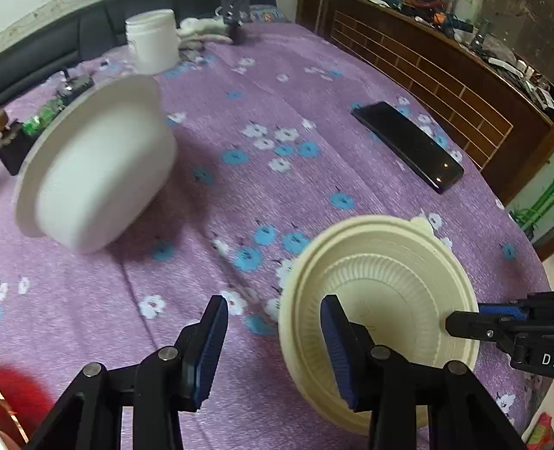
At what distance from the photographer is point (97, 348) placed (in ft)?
0.493

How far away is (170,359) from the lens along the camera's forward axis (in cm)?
7.0

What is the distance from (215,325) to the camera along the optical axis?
0.307 feet

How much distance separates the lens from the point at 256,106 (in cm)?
31.6

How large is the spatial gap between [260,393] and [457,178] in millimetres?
320

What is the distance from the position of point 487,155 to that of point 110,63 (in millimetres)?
1093

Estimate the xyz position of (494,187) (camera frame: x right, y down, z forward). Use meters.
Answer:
(0.764, -0.140, 0.689)

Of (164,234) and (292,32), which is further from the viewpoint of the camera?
(292,32)

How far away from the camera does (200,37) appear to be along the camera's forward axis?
411 millimetres

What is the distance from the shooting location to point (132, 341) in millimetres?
159

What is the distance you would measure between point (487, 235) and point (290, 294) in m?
0.262

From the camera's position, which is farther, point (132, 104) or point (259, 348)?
point (259, 348)

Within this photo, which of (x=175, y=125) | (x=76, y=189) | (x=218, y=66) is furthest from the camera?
(x=218, y=66)

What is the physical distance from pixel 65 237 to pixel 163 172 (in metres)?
0.087

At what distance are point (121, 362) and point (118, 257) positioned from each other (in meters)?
0.087

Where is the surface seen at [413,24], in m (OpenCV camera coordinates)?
(0.489, -0.723, 0.650)

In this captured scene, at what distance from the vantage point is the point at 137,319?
0.168 m

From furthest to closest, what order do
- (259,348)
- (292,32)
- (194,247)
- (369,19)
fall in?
1. (369,19)
2. (292,32)
3. (194,247)
4. (259,348)

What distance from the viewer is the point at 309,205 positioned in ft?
0.786

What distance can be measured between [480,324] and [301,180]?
201 millimetres

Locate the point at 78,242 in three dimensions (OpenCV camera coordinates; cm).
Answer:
(-12.6, 1.0, 13.3)

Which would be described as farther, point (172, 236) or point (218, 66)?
point (218, 66)

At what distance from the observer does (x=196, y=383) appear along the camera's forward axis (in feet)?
0.210
